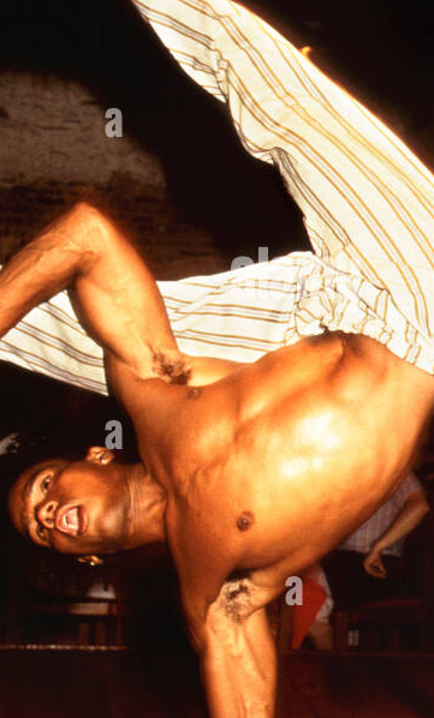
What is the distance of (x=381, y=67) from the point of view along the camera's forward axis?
31.3 feet

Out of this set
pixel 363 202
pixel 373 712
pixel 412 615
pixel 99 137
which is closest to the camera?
pixel 363 202

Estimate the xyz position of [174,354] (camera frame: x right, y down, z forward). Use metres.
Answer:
(-0.09, -0.01, 2.69)

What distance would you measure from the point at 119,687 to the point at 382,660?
1.45 metres

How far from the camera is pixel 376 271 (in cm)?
252

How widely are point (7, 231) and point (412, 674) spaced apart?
5.41 meters

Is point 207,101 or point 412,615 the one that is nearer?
point 412,615

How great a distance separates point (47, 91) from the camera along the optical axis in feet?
33.6

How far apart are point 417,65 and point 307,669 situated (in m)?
5.06

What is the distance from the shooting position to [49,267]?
2.49 metres

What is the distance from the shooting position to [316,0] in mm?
8121

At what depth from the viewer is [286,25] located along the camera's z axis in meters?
8.65

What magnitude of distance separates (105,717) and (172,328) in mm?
2854

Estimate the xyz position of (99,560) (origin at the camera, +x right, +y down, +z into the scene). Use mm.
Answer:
(-289, 497, 3143)

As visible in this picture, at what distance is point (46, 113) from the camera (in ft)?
33.6

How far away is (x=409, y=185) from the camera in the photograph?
2.49 meters

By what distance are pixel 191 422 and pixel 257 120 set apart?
68cm

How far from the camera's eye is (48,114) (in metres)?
10.2

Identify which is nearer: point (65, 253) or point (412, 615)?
point (65, 253)

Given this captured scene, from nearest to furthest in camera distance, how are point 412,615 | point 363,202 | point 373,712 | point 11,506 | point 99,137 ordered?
point 363,202
point 11,506
point 373,712
point 412,615
point 99,137

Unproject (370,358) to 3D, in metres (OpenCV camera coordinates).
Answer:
(0.32, 0.00, 2.62)

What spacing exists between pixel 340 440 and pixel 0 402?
7.06 m

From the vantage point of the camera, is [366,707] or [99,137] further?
[99,137]
